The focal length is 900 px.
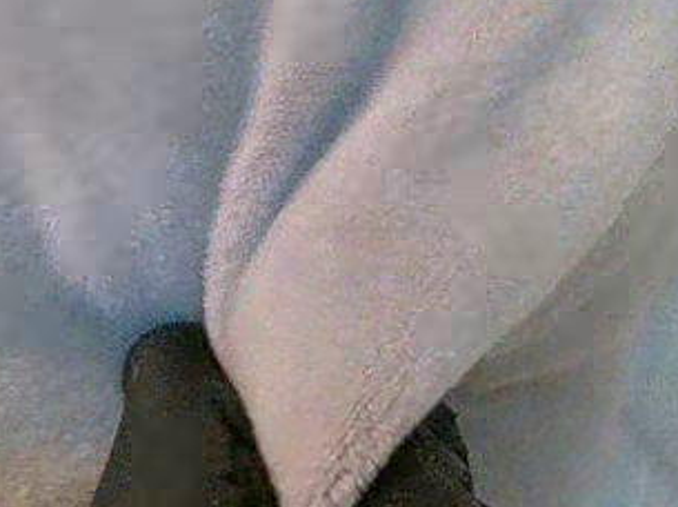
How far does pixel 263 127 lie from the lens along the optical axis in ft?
0.27

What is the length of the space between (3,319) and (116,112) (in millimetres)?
23

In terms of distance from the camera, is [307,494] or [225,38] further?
[225,38]

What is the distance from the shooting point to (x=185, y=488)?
62 millimetres

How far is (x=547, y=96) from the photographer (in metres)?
0.08

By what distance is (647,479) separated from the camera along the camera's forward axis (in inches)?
6.53

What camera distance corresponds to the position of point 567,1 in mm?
83

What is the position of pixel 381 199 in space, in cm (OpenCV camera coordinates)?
(0.3, -0.4, 7.5)

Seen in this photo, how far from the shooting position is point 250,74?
0.09 m

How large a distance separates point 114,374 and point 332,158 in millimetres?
30

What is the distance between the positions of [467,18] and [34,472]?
56 mm

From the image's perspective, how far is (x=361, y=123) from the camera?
8.0 centimetres

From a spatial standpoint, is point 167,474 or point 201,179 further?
point 201,179

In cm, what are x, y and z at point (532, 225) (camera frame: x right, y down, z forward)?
(1.5, -0.2, 7.6)

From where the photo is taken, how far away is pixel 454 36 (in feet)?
0.27

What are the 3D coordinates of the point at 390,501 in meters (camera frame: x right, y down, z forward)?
(0.004, 0.018, 0.064)

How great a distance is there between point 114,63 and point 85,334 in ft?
0.09

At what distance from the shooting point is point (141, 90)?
0.09m
